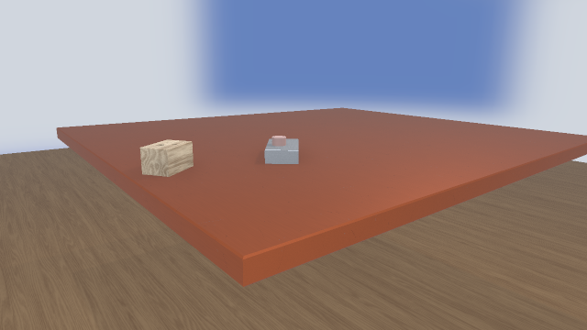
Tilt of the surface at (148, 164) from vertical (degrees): 0°
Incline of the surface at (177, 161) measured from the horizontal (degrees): 90°
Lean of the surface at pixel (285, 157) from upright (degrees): 0°
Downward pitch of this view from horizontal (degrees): 14°
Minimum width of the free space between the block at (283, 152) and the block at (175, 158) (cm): 12 centimetres
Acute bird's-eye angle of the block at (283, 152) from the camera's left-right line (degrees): 90°
